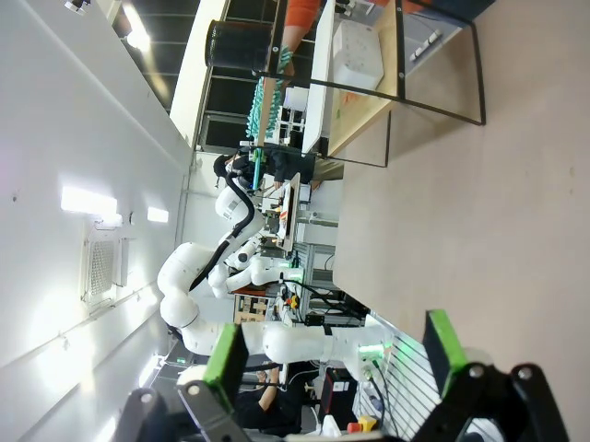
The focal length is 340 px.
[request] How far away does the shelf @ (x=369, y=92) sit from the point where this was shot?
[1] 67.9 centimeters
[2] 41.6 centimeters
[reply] [2]
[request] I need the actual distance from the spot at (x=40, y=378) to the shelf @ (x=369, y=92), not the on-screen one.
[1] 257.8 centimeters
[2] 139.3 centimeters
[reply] [1]
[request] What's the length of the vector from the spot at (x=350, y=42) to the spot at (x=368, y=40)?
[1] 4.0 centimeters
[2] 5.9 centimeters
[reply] [1]
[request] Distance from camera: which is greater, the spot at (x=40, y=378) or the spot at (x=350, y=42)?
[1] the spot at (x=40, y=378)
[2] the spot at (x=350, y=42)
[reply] [1]
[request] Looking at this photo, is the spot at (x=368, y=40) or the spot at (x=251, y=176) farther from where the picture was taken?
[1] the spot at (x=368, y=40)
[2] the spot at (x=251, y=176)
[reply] [2]
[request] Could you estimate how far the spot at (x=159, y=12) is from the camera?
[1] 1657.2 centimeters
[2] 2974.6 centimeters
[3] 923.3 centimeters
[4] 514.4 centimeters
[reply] [4]
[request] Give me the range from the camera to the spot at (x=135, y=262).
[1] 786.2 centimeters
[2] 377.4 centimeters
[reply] [2]
